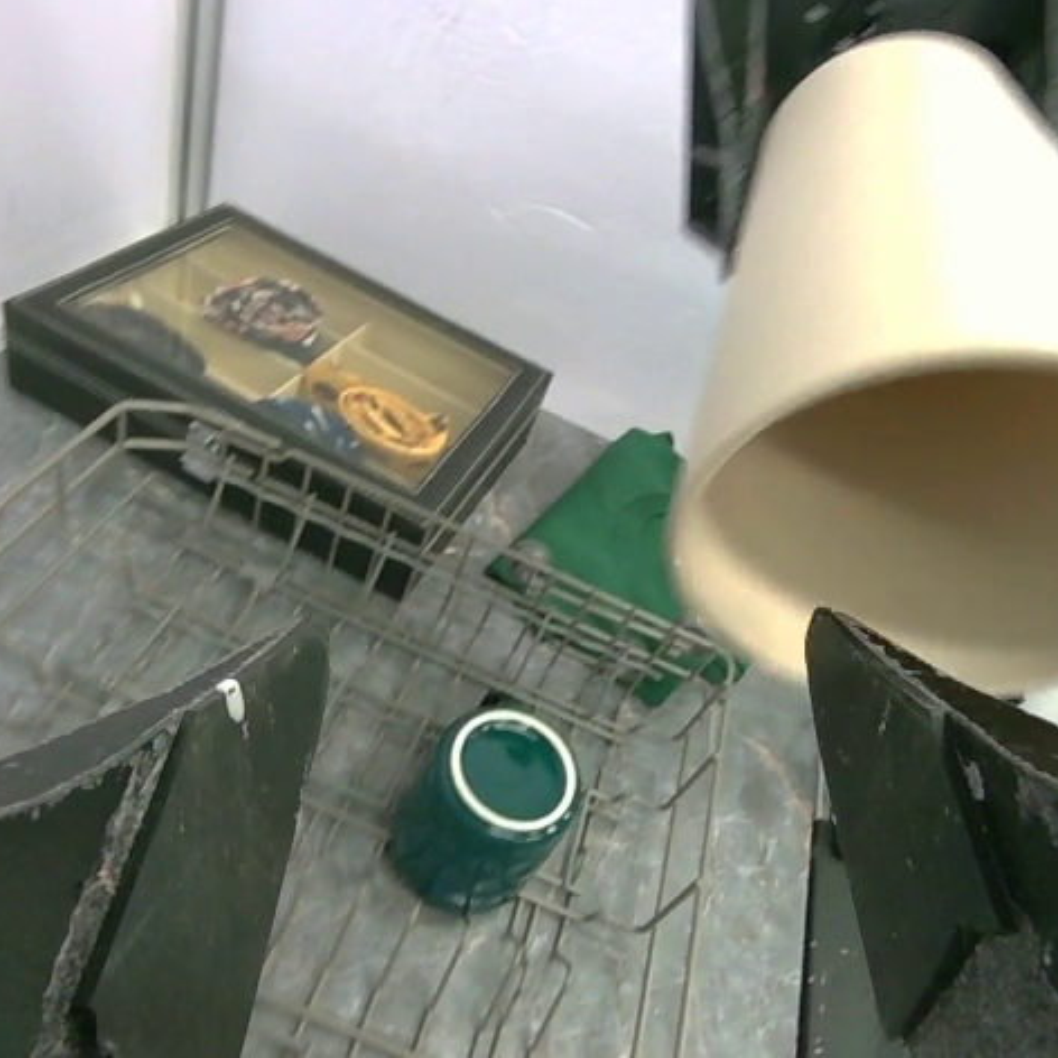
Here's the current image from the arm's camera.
### Should I tell a person facing the camera to turn to their left from the dark green mug to find the tall beige tumbler?
yes

### If the two vertical halves of the frame changed places, would the tall beige tumbler be found to the right of the centre line?
no

### Measuring distance in pixels from the image's bottom edge, which of the dark green mug or the tall beige tumbler is closer?
the dark green mug

### First claim: the tall beige tumbler is not nearer the camera than the dark green mug. Second claim: the dark green mug is not nearer the camera than the tall beige tumbler. Which is mistaken, the first claim or the second claim?
the first claim

